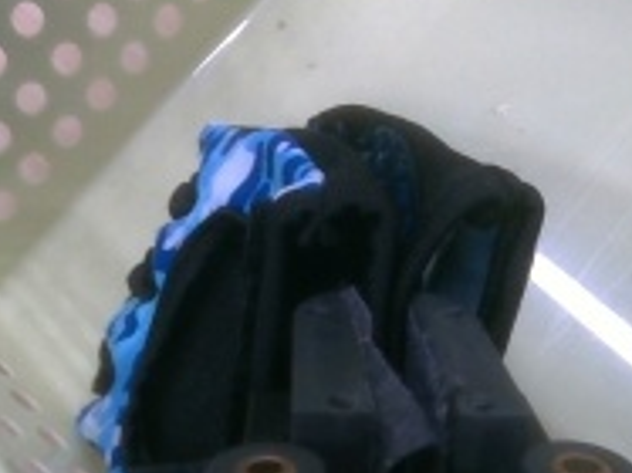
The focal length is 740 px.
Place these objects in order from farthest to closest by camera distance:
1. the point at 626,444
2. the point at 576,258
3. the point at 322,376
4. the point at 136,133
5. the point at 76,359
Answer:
1. the point at 136,133
2. the point at 76,359
3. the point at 576,258
4. the point at 626,444
5. the point at 322,376

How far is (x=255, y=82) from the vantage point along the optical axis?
23.2cm

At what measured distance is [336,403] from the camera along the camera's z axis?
0.074 metres

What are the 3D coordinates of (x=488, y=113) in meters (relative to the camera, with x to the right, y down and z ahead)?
(0.045, -0.032, 0.196)

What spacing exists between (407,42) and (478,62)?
2.3cm

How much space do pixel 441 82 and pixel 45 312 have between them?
0.441 feet

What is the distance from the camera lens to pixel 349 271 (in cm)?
9.5

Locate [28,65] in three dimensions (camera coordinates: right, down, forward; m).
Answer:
(-0.080, -0.047, 0.207)

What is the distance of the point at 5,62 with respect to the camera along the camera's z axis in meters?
0.202

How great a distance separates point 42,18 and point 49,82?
0.018m

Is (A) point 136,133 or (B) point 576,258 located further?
(A) point 136,133

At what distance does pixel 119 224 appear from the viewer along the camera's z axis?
0.743 ft

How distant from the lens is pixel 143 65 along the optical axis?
231mm

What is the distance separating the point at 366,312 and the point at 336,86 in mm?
137

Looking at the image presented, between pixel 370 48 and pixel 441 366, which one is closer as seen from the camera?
pixel 441 366

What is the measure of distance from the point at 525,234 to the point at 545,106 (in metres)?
0.104

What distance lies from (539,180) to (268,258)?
0.108 meters

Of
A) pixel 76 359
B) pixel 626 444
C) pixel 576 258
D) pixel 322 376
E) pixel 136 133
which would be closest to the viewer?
pixel 322 376

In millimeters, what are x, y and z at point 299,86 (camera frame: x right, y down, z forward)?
(-5, -45, 225)

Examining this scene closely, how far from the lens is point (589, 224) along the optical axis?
172 millimetres

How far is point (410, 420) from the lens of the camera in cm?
8.0

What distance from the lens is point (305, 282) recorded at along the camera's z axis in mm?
95

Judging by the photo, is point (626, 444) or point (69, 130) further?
point (69, 130)
